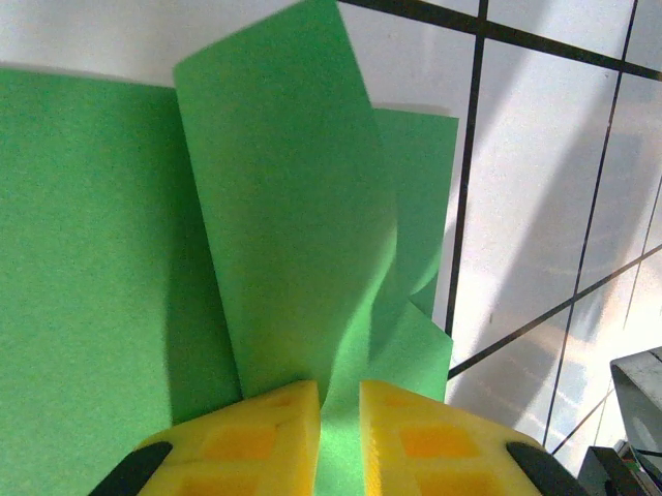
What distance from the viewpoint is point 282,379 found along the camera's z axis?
8.4cm

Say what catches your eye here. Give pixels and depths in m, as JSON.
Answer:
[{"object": "paper", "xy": [291, 207], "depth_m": 0.074}]

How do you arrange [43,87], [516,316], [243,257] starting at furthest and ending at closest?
[516,316] > [243,257] > [43,87]

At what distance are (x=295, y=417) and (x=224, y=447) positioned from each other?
0.041ft

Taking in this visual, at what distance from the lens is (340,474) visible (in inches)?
4.05

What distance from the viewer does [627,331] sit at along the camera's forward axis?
0.898ft

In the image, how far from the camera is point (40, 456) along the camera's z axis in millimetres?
60

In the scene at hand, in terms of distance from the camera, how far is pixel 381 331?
10.0 cm

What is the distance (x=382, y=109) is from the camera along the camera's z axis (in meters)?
0.085

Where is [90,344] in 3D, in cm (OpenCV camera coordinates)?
(-3.6, 1.4, 6.1)

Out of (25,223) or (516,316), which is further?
(516,316)

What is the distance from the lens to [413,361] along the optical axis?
0.366 ft

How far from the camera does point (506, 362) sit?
0.158m

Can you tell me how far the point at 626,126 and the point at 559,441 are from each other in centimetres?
17.4

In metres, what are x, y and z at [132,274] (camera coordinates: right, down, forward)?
(-0.030, 0.004, 0.062)

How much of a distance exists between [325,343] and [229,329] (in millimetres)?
23

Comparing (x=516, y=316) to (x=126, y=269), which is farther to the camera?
(x=516, y=316)

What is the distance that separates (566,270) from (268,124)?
6.21 inches
